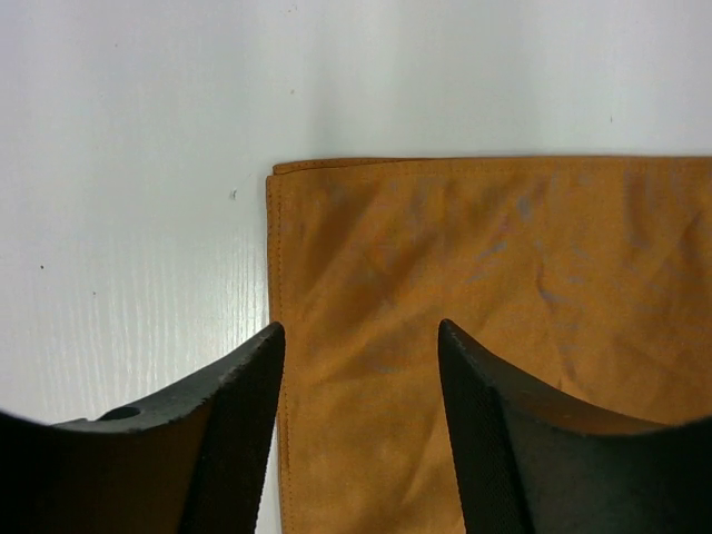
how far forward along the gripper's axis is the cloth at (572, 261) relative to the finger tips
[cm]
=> Estimated 6.5 centimetres.
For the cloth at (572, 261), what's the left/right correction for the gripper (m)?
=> 0.111 metres right to line up with the cloth at (572, 261).
